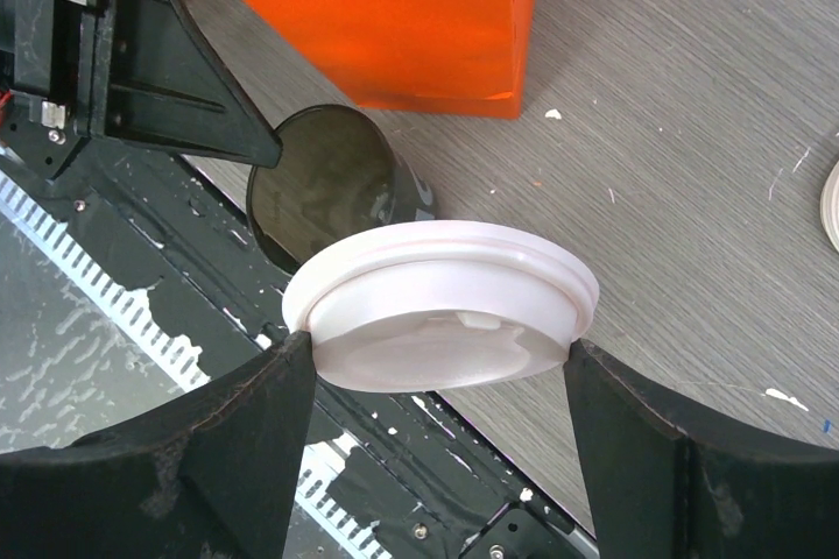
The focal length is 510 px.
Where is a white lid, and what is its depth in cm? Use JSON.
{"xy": [438, 305], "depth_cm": 11.8}
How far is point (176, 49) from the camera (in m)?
0.214
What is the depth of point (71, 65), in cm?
19.6
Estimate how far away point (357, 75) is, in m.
0.279
